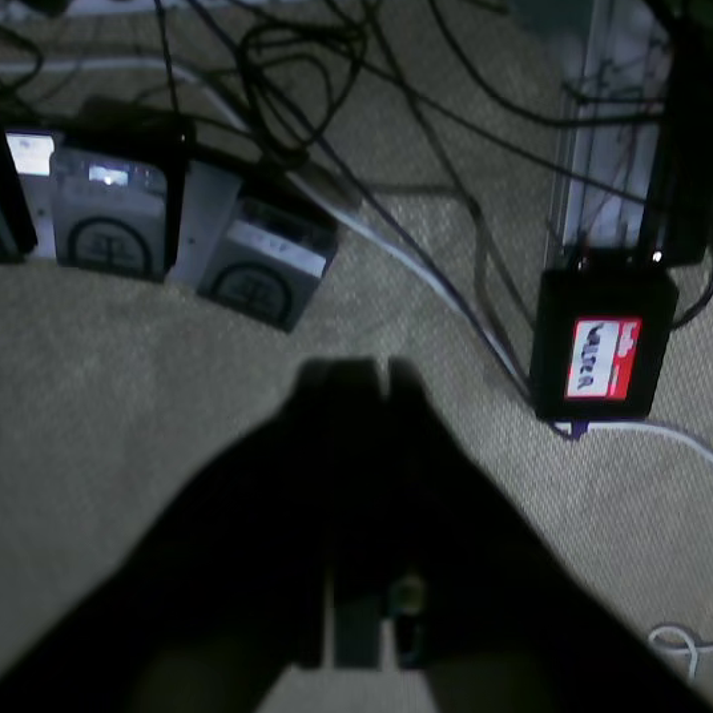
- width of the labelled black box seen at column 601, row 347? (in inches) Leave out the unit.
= 4.0
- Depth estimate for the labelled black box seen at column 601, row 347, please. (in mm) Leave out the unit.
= 576
